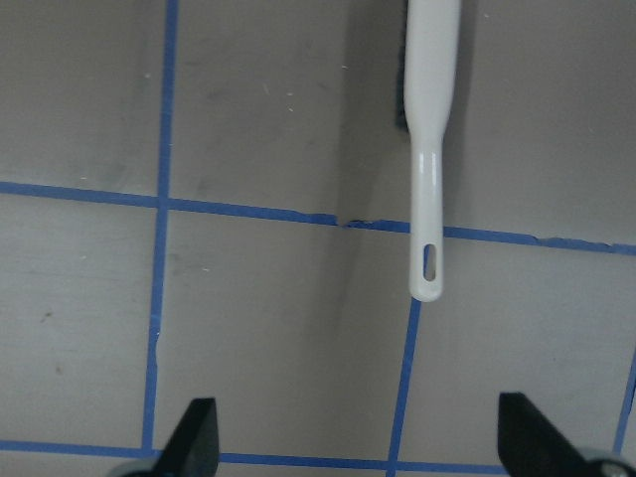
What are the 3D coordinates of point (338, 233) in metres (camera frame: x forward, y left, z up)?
(0.421, -0.017, 0.007)

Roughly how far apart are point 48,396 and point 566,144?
531 mm

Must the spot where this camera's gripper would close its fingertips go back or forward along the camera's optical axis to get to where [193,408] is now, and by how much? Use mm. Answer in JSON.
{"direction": "back", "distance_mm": 23}

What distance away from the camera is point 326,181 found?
1.353 ft

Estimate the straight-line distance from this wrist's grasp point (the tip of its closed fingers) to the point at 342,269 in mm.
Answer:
268

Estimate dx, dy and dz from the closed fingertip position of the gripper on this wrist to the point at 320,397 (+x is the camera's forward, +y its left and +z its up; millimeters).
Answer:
(284, 11, -94)

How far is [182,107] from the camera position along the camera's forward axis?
392 millimetres

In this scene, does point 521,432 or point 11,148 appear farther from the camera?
point 11,148

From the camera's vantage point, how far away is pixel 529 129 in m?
0.421

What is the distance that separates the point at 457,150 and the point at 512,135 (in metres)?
0.053

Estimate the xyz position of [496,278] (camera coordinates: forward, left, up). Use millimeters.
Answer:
(442, -170, -37)

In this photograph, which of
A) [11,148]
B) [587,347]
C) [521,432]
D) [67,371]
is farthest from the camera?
[587,347]

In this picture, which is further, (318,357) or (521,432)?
(318,357)

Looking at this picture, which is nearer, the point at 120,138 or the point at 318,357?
the point at 120,138

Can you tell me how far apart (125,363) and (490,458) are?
37.4 centimetres

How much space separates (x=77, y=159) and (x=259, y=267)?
0.592 feet

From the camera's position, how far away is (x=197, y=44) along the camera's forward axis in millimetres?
385

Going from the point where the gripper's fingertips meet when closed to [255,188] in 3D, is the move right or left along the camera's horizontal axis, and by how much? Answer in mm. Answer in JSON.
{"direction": "left", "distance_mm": 68}

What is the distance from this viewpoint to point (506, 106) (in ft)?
1.363

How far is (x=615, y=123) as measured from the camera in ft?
1.402

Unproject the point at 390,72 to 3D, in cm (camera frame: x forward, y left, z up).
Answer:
(40.2, -6.2, 14.7)

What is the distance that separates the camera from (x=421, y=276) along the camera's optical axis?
0.341 meters

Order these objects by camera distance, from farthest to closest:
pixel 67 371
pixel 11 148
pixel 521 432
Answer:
pixel 67 371, pixel 11 148, pixel 521 432

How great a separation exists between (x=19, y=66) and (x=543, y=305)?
20.22 inches

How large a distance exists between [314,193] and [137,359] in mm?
222

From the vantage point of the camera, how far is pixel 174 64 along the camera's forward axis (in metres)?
0.385

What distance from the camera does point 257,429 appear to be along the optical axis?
0.444 meters
